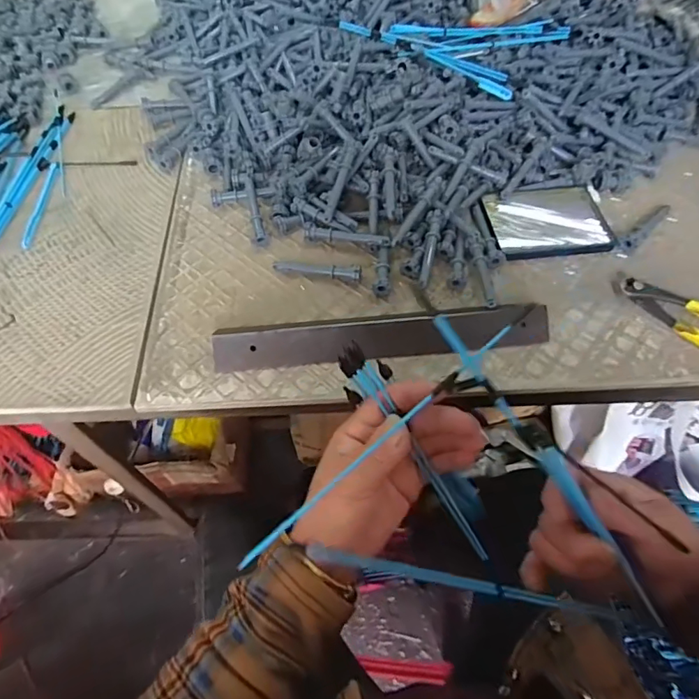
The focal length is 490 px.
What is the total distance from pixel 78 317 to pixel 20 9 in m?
0.651

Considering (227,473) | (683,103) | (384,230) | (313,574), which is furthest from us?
(227,473)

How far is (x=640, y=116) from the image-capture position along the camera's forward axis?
0.638 meters

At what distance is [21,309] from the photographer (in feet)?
1.604

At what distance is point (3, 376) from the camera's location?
1.467ft

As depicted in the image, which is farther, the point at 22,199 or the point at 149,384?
the point at 22,199

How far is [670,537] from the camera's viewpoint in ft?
1.009

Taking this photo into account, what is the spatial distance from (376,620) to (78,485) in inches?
26.76

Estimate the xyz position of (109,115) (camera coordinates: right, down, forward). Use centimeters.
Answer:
(-34.5, -33.6, 66.6)

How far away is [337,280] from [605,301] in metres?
0.272

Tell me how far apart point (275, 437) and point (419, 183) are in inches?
28.79

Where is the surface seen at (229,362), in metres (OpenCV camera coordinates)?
(-0.115, 0.010, 0.458)

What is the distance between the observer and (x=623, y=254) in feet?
1.770

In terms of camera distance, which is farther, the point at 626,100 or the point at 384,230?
the point at 626,100

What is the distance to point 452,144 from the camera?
0.566 m

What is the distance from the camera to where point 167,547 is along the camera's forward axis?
1.071m

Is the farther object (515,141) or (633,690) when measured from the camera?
(515,141)

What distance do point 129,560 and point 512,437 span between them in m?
0.850

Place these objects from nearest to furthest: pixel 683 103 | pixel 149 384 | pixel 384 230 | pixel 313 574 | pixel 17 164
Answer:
1. pixel 313 574
2. pixel 149 384
3. pixel 384 230
4. pixel 17 164
5. pixel 683 103

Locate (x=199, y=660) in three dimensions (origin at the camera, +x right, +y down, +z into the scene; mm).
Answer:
(-95, 192, 314)

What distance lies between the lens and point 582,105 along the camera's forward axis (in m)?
0.625

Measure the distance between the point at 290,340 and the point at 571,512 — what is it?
0.263 metres

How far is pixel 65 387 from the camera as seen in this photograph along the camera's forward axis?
442mm
